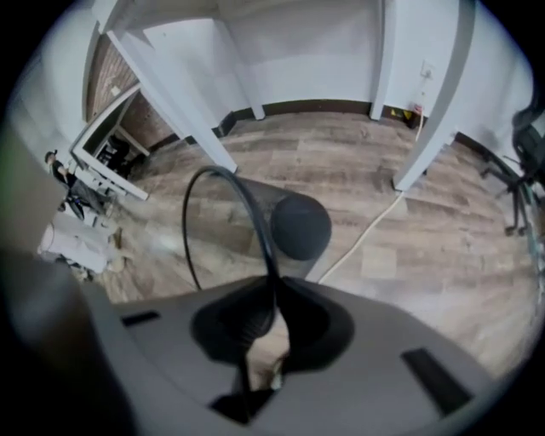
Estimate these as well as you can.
(1) At what distance from the camera does pixel <164, 146> appear in millimeters? Tell me briefly.
Solution: Looking through the camera, pixel <164, 146> is about 1286 millimeters away.
(2) What's the 3D distance pixel <243, 257> to pixel <216, 141> in millimeters? Tell me briefly.
Solution: Straight-line distance, pixel <243, 257> to pixel <216, 141>: 474 millimeters.
(3) Depth estimate for pixel <215, 154>, please. [millimeters] Tell me briefly.
Solution: Pixel <215, 154> appears at a camera distance of 488 millimeters.
(4) Distance between pixel <309, 180> and pixel <164, 146> please
[millimeters] Tell me briefly.
Solution: As the crow flies, pixel <309, 180> to pixel <164, 146> is 1982 millimeters.
(5) Is pixel <343, 106> more than 240 millimeters from where the picture was taken?
Solution: yep
(6) For this image, determine the depth of pixel <216, 141>. [millimeters] Tell me briefly.
Solution: The distance between the lens and pixel <216, 141> is 461 millimeters.
